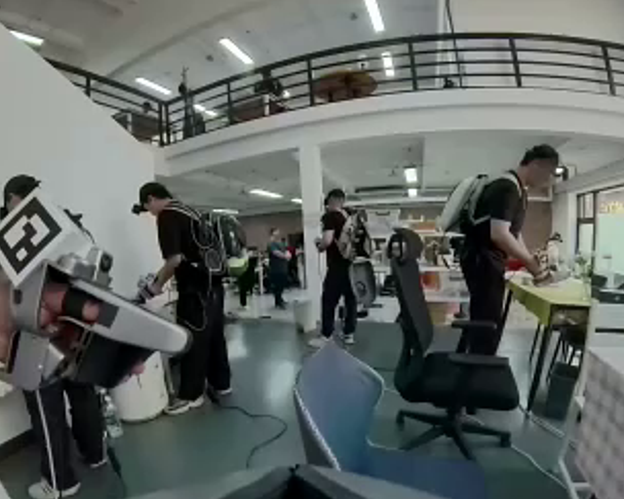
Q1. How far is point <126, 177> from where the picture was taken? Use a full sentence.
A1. The range from the camera to point <126, 177> is 256cm.

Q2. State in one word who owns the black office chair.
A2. Unknown

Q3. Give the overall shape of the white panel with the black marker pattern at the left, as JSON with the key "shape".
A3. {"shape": "square"}

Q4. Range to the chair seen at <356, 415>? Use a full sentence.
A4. The range from the camera to the chair seen at <356, 415> is 82cm.

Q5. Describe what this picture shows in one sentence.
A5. Several people in dark clothes and caps, some wearing backpacks, stand working in a large indoor space with a railed balcony above and chairs and a table below.

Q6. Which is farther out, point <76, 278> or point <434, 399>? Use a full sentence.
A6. As for point <76, 278> and point <434, 399>, the farther away is point <434, 399>.

